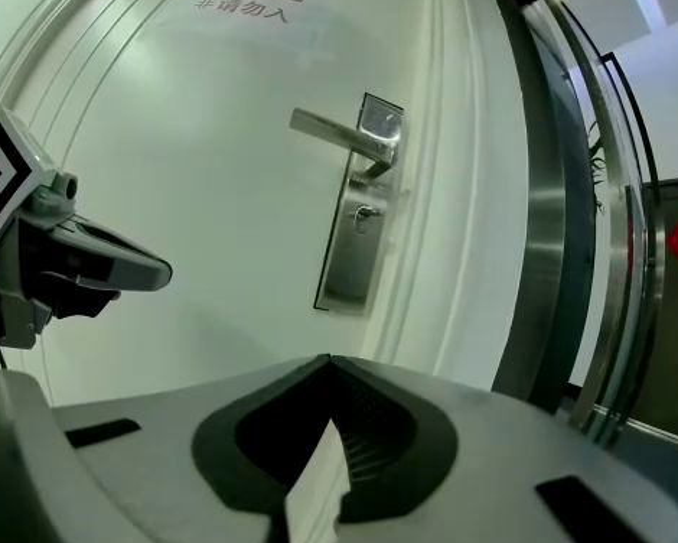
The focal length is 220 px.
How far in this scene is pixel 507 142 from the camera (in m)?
0.337

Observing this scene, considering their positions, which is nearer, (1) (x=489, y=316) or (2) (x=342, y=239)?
(2) (x=342, y=239)

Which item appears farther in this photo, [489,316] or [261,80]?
[489,316]

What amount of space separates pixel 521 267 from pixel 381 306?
0.321 m

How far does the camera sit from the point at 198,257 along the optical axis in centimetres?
24.2

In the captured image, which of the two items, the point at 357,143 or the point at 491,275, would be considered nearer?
the point at 357,143

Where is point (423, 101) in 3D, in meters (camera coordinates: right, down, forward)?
(0.141, -0.274, 0.286)

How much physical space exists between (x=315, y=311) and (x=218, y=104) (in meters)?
0.314

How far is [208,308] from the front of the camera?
251 millimetres

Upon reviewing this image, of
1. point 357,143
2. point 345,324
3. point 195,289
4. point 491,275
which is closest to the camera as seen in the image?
point 357,143

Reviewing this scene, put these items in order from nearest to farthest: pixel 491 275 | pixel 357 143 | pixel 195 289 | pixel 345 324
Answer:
pixel 357 143 < pixel 195 289 < pixel 345 324 < pixel 491 275

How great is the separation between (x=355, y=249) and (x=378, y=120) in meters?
0.200

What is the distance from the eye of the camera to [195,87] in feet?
0.683

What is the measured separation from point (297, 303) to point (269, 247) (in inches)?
3.24

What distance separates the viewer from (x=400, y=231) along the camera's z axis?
0.959 feet

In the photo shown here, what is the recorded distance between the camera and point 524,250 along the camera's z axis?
1.209 feet

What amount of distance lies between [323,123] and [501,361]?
513mm

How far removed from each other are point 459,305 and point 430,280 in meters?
0.060

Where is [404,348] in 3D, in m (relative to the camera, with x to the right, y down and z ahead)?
(0.091, 0.107, 0.291)

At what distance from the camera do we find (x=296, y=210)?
0.893 feet

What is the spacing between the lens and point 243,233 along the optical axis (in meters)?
0.257

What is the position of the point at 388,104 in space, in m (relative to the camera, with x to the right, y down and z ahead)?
(0.081, -0.261, 0.286)

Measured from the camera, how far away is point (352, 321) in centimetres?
30.6
